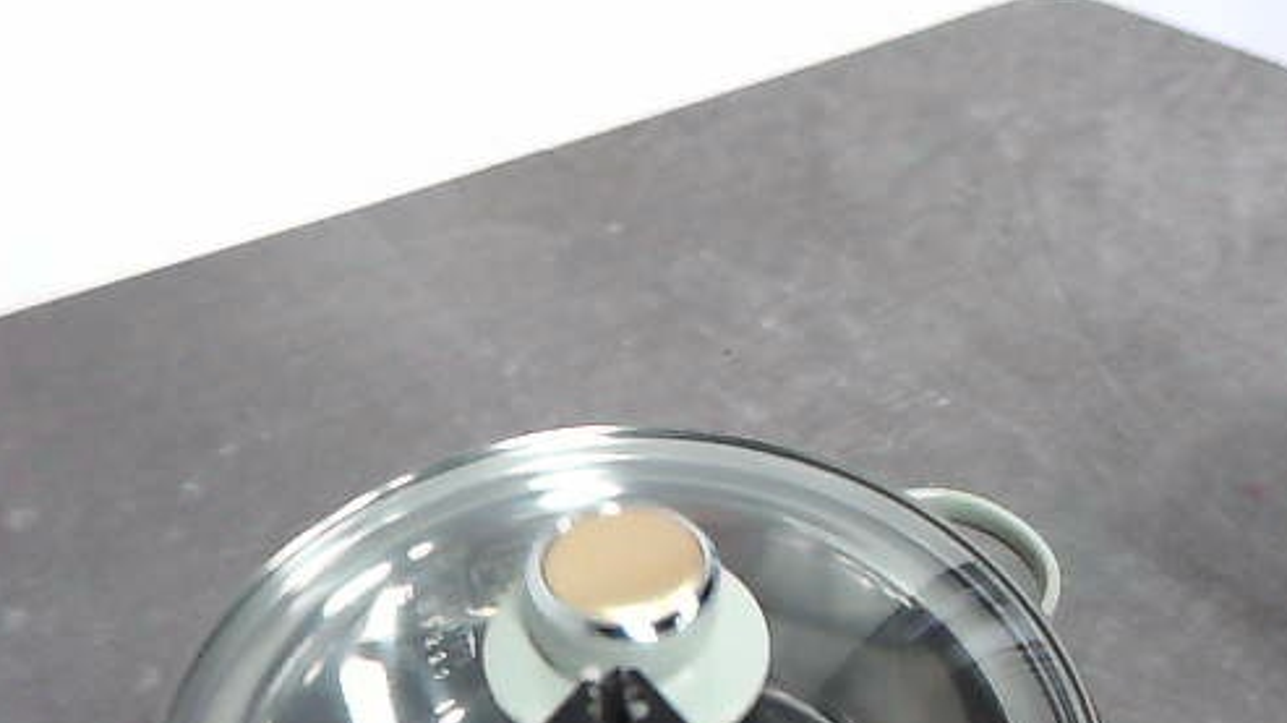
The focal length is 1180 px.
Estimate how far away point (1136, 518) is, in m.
0.552
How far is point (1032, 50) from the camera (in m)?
0.956
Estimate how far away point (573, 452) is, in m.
0.401
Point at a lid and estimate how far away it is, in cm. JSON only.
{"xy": [434, 601], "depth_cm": 35.9}
